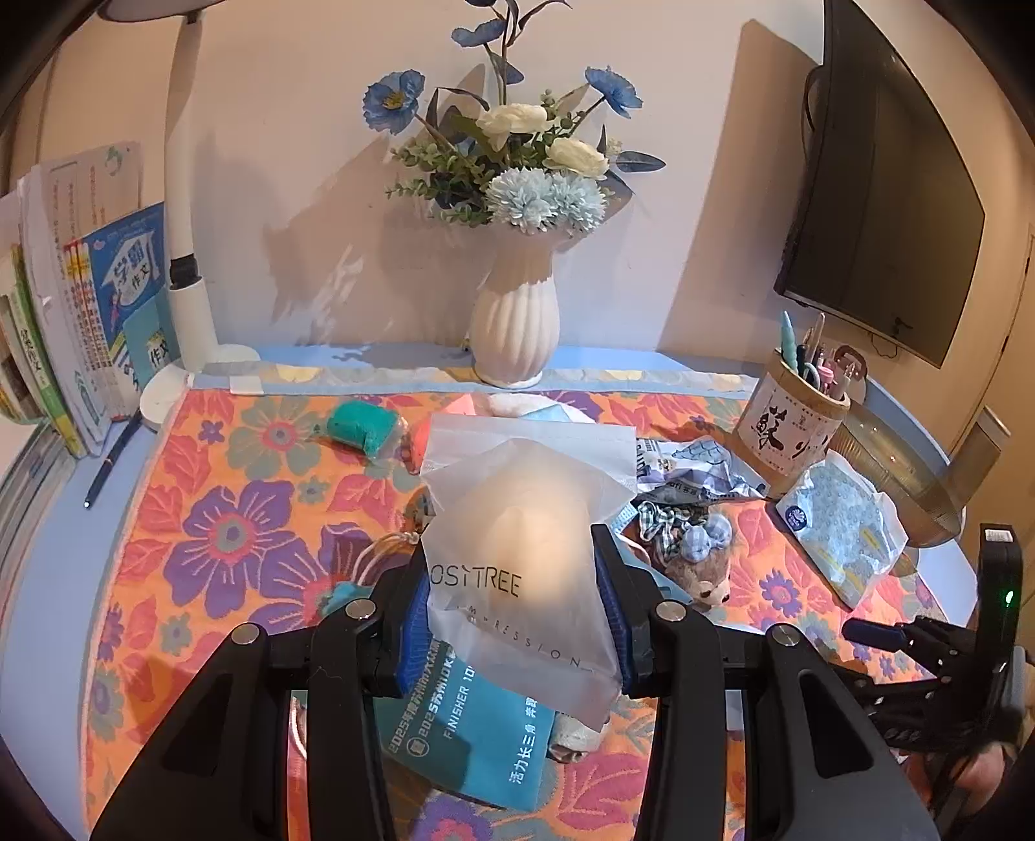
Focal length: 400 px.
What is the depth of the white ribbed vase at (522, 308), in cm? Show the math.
Real span ≈ 8.1 cm
Endpoints: (475, 303), (558, 312)
Apparent span = √((558 - 475)² + (312 - 303)²) = 83 px
Depth = focal length · real span / apparent span = 400 · 8.1 / 83 = 39.0 cm
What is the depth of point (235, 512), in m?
0.23
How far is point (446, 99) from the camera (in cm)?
27.8
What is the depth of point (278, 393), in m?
0.34
